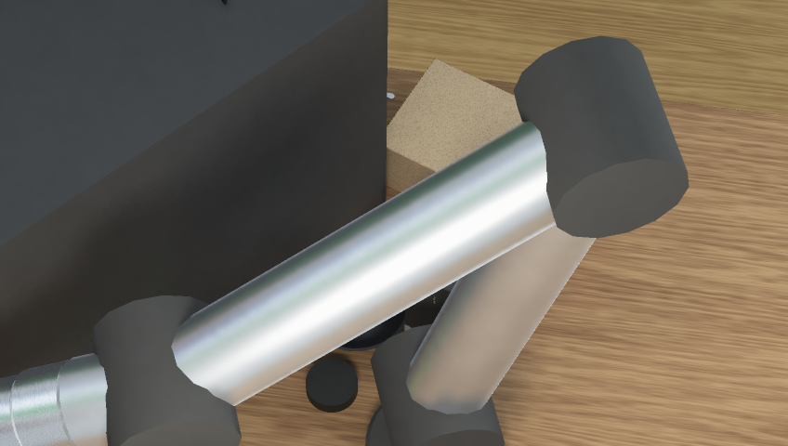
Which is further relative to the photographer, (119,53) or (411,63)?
(411,63)

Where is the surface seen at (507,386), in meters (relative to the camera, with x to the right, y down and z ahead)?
(0.111, 0.161, 1.671)

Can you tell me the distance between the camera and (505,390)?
1668 millimetres

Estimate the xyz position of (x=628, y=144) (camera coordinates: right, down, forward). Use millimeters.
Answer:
(158, -53, 1151)

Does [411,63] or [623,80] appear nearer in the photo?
[623,80]

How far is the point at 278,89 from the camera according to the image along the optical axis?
1.47m

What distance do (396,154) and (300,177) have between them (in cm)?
15.8

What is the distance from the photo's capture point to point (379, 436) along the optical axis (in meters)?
1.60

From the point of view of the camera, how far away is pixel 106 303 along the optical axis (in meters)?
1.52

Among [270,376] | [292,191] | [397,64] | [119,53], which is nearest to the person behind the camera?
[270,376]

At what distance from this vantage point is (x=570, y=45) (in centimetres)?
119.5

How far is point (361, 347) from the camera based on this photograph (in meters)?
1.67

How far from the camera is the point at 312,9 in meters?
1.46

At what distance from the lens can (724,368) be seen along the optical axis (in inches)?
66.28

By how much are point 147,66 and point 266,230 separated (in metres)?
0.26

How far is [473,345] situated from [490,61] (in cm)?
141.0

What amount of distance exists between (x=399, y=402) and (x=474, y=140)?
35.2cm

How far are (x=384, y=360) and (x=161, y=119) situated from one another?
299mm

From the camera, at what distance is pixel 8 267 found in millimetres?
1367

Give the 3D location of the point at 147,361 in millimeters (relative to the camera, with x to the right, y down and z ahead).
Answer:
(-182, 102, 1258)

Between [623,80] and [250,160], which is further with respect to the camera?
[250,160]

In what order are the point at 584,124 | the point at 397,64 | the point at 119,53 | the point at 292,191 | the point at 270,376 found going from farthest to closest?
the point at 397,64, the point at 292,191, the point at 119,53, the point at 270,376, the point at 584,124

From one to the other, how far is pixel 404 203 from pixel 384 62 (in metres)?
0.37
